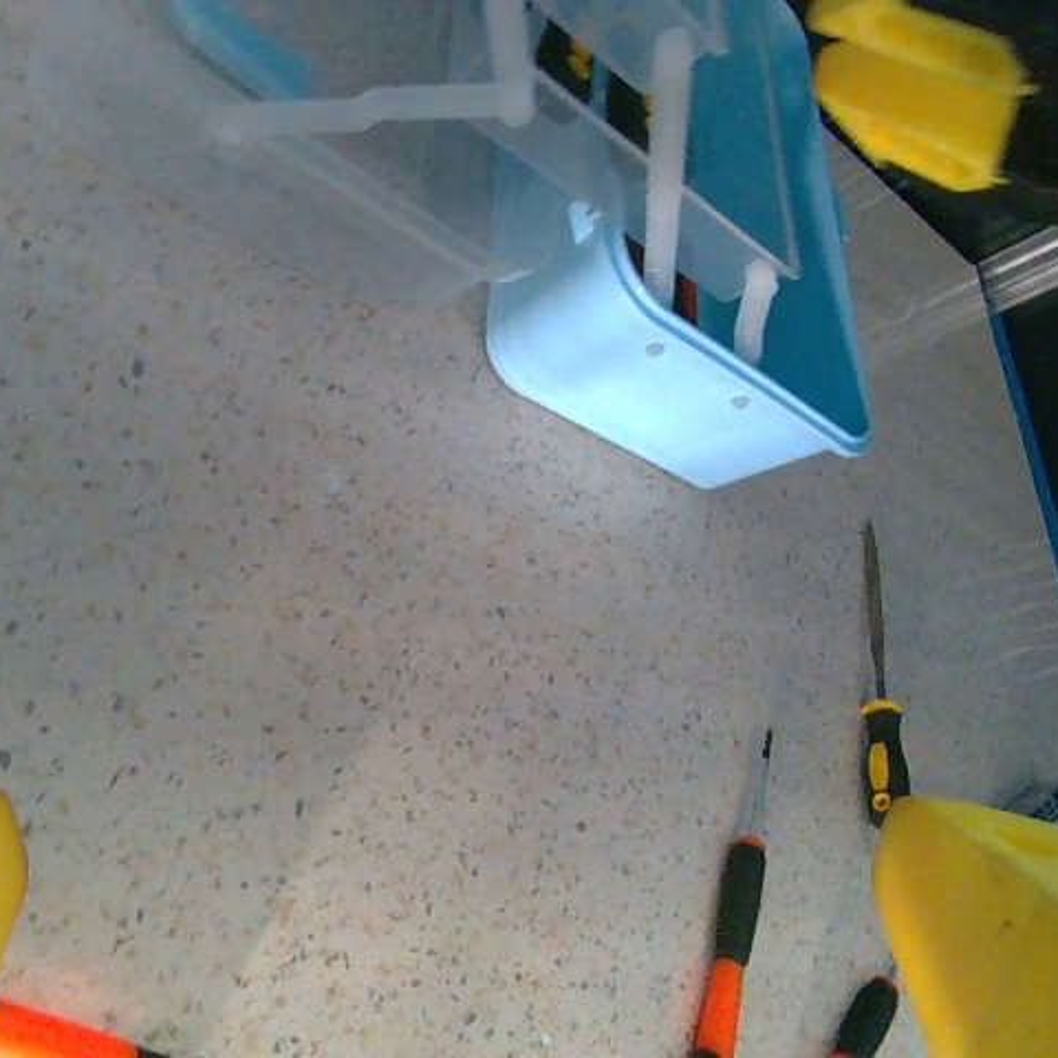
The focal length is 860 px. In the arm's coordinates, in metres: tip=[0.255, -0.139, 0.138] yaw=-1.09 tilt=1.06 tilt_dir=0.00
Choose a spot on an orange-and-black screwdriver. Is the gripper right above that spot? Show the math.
Orange-and-black screwdriver: pixel (739, 891)
Where the gripper would land: (74, 868)
Offset right in the picture: about 0.228 m
Offset up in the picture: about 0.000 m
Picture right, in the arm's axes = (cos(yaw), sin(yaw)) = (cos(-1.09), sin(-1.09)) = (0.462, -0.887)
Picture up, in the arm's axes = (-sin(yaw), cos(yaw)) = (0.887, 0.462)
Move = offset right * picture right + offset up * picture up = 0.228 * (0.462, -0.887) + 0.000 * (0.887, 0.462) = (0.105, -0.202) m
New position = tip + move = (0.255, -0.139) + (0.105, -0.202) = (0.360, -0.341) m
Length of the move = sqrt(0.105^2 + (-0.202)^2) = 0.228 m
Lined up (within 0.02 m)? 0.228 >= 0.02, so no
